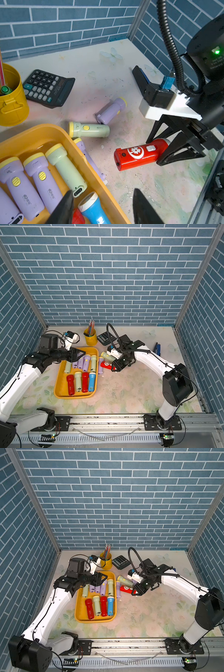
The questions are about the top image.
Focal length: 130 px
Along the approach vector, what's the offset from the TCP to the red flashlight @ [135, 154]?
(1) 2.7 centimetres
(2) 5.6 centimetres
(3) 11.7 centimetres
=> 3
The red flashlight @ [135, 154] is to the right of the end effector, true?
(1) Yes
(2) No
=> 1
